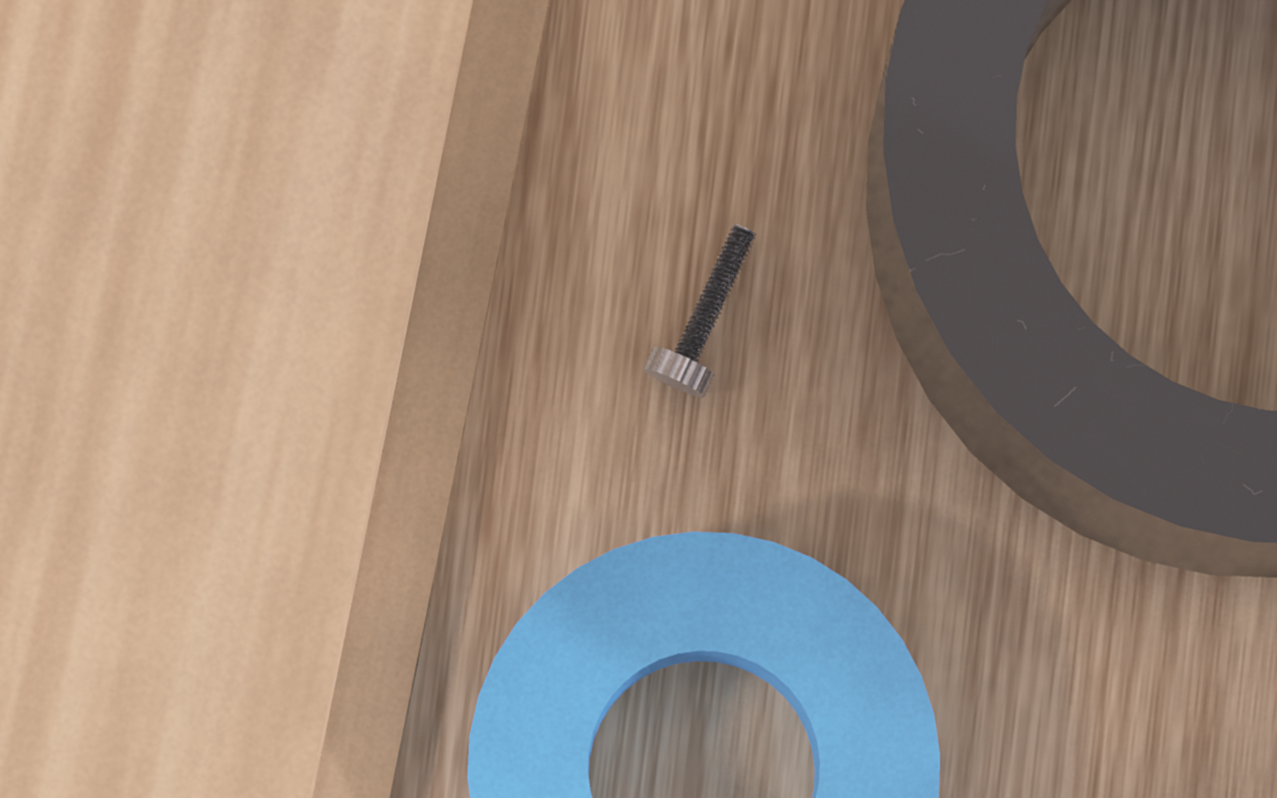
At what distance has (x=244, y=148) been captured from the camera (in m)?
0.56

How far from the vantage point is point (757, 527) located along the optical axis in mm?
730

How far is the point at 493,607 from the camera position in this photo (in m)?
0.73

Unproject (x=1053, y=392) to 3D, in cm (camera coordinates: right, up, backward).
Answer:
(5.5, 0.1, -68.4)

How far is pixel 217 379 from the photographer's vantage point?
56.2cm

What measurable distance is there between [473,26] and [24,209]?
6.99 inches

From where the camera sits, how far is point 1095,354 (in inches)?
26.95

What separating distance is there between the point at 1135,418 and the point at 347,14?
159mm

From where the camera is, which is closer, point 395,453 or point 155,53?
point 155,53

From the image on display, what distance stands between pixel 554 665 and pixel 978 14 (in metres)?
0.11

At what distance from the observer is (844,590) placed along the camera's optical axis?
2.328 feet

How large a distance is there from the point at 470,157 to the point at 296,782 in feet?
0.63

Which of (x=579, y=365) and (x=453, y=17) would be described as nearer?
(x=453, y=17)

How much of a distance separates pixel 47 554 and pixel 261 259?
0.131ft

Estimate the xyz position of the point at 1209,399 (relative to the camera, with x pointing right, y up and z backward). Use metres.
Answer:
(0.076, 0.000, -0.684)

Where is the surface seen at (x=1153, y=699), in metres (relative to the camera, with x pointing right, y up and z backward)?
(0.073, -0.043, -0.727)

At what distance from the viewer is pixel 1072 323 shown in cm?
68.5

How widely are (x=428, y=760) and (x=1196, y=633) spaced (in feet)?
0.36

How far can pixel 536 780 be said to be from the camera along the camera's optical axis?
706 mm

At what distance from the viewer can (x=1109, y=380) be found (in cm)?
68.4

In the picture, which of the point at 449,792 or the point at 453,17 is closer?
the point at 453,17
